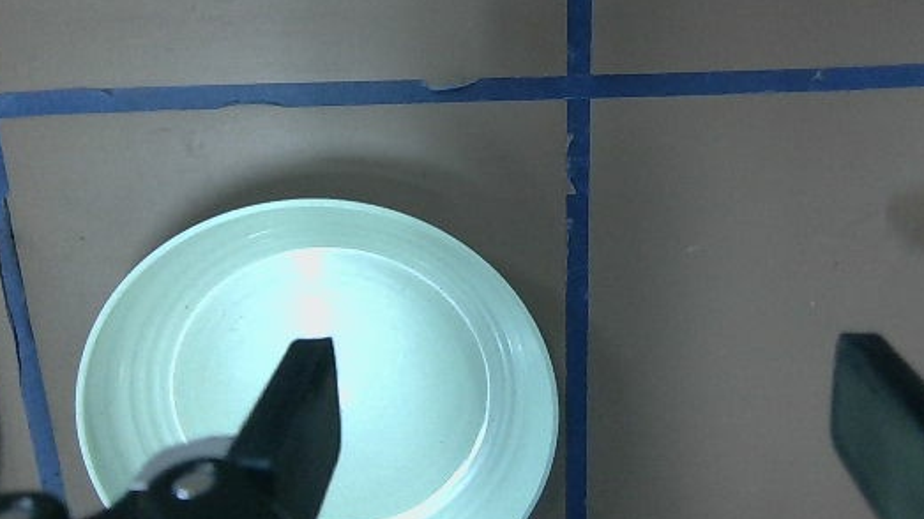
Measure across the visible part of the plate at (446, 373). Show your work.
Physical size ~ 19.3 cm
Edges: (101, 312), (553, 448)
Size in the image = sqrt((553 - 101)**2 + (448 - 312)**2) = 472 px
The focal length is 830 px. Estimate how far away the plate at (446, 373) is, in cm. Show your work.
Depth = focal length * physical size / size in the image = 830 * 19.3 / 472 = 33.9 cm
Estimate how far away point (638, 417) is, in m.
0.381
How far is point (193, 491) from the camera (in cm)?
9.6
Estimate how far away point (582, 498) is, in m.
0.390
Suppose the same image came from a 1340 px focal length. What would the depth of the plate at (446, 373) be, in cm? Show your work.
Depth = focal length * physical size / size in the image = 1340 * 19.3 / 472 = 54.8 cm
